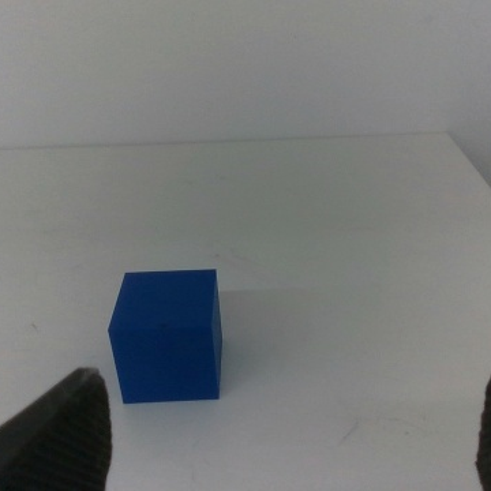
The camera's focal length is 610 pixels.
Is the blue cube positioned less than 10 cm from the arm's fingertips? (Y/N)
N
